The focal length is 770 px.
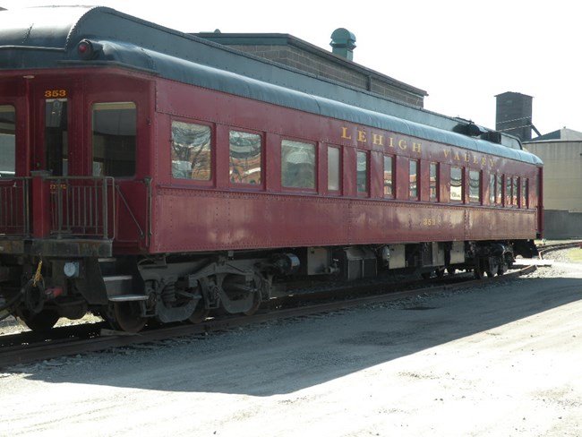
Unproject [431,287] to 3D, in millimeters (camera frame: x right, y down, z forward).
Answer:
(3102, 1516, 17078)

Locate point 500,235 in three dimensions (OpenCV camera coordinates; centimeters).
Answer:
(537, 42, 1972)

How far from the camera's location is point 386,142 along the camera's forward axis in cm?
1430

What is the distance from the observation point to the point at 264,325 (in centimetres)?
1107

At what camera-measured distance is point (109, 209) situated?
893 centimetres

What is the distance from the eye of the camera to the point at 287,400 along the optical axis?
6.53 m

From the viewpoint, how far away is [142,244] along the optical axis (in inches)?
352

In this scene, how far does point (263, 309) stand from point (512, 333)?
4.26m

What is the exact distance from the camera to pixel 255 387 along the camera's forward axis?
7070mm

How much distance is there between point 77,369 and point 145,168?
241 centimetres

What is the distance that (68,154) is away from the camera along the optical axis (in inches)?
364

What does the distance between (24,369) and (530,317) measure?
786 cm

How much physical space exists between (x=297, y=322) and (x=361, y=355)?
2851 mm

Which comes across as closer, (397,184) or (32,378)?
(32,378)

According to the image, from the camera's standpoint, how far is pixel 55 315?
10.2m

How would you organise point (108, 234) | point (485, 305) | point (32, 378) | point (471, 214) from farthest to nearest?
point (471, 214) → point (485, 305) → point (108, 234) → point (32, 378)

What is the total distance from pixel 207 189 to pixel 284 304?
4.53 metres

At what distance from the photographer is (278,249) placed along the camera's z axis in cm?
1195

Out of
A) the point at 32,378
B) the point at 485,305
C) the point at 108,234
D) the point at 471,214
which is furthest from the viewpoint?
the point at 471,214

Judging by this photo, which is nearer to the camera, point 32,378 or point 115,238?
point 32,378

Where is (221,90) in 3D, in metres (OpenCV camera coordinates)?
(-0.91, -1.67, 10.07)

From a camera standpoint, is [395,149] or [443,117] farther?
[443,117]

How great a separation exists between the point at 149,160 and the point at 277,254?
3.42 m
